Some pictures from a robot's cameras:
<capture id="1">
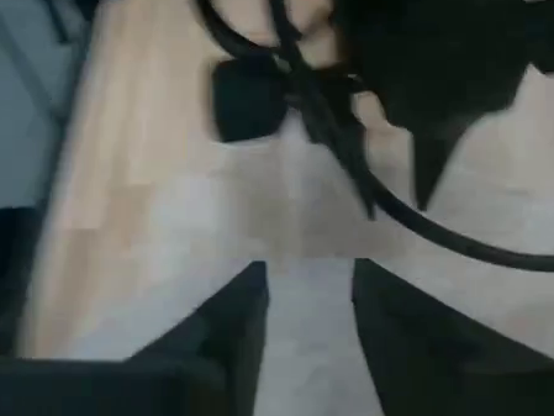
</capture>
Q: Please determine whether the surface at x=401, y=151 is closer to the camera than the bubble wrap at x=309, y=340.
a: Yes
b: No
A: b
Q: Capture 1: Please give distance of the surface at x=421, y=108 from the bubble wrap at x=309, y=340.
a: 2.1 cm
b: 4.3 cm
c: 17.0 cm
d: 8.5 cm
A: c
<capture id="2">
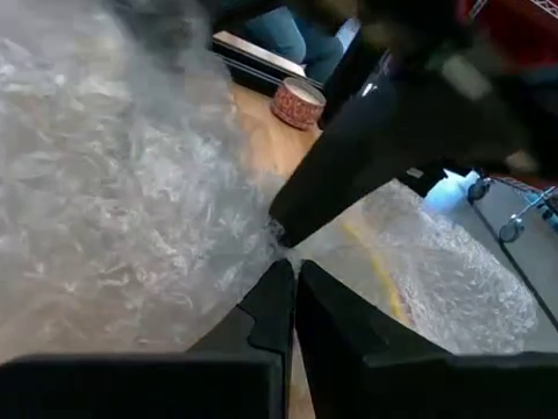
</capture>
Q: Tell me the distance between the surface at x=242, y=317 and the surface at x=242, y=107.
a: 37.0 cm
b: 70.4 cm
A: a
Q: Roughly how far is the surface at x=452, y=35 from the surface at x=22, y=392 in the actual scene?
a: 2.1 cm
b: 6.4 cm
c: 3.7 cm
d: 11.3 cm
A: d
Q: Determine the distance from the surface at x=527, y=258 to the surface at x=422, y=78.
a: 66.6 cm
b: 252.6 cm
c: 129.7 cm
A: b
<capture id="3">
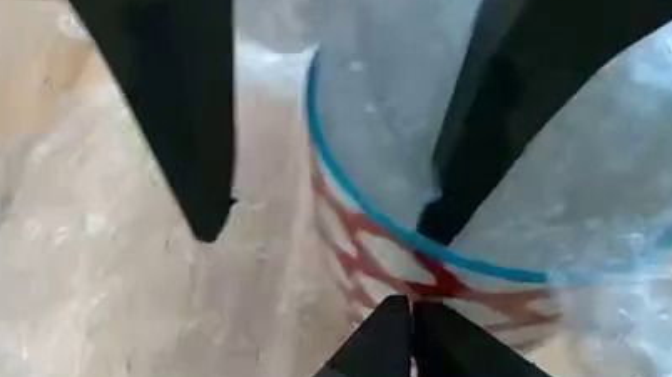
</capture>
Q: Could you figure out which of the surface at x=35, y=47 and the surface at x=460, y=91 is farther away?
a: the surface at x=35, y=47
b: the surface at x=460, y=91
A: a
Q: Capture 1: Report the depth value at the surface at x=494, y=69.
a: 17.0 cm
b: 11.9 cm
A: a
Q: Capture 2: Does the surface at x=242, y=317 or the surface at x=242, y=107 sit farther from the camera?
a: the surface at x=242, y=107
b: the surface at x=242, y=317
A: a
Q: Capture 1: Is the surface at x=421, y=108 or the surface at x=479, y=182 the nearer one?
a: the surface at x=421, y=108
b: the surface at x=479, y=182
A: a
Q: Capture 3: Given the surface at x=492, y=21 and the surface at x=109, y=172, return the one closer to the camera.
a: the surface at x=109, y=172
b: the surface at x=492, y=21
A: b
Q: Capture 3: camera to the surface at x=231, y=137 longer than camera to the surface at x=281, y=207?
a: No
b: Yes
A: a
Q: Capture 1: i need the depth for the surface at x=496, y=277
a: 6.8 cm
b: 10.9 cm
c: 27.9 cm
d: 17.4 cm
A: c
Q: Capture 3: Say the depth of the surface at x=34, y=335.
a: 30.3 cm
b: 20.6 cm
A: b
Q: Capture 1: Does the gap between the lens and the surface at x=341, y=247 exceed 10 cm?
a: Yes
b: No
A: a
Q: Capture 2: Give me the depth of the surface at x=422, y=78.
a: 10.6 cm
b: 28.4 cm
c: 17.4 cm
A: a
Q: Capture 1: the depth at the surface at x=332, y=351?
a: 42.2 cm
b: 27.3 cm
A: b
